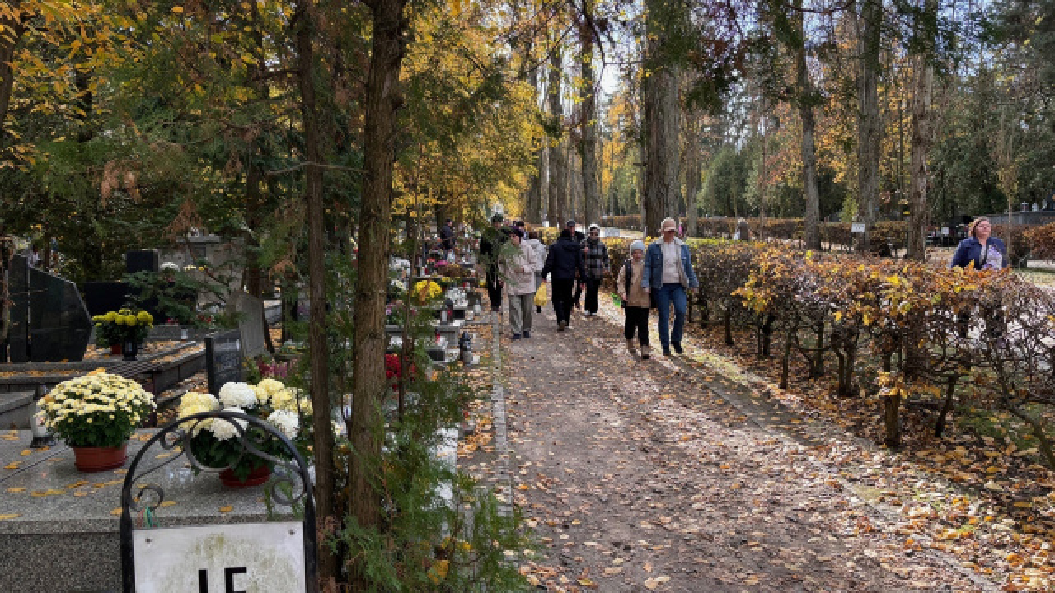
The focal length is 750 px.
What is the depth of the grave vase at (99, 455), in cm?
427.7
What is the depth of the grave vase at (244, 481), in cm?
380.3
